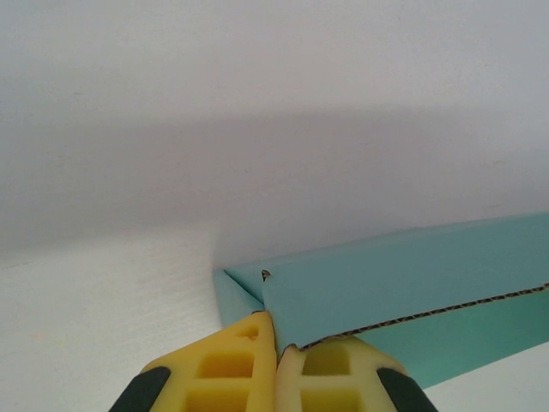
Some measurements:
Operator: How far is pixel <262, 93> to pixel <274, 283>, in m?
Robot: 0.143 m
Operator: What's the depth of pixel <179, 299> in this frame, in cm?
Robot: 19.0 cm
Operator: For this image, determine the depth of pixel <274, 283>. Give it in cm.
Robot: 10.3 cm
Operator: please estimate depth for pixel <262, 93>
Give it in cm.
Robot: 21.1 cm
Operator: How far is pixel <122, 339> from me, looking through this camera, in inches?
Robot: 7.1 in
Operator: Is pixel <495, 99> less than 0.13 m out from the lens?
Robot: Nope
